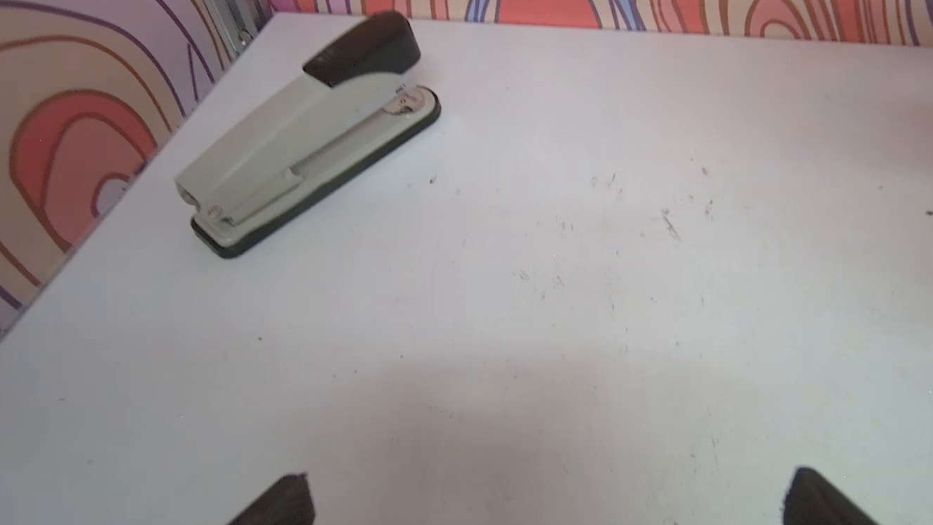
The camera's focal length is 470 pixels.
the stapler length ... 0.142 metres
